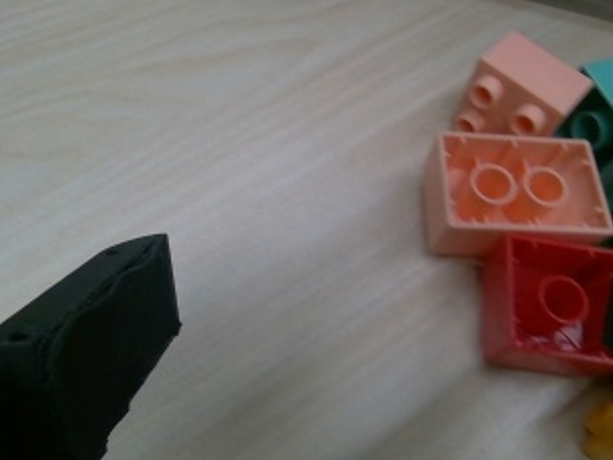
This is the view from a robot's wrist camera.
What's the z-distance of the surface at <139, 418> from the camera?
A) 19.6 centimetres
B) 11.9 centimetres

B) 11.9 centimetres

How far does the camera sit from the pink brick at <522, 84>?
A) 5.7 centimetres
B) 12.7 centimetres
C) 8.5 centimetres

B) 12.7 centimetres

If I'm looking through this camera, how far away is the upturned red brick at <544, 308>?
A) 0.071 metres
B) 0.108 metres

B) 0.108 metres

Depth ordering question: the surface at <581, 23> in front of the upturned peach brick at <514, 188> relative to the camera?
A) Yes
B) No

B) No

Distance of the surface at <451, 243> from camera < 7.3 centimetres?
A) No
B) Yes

A) No

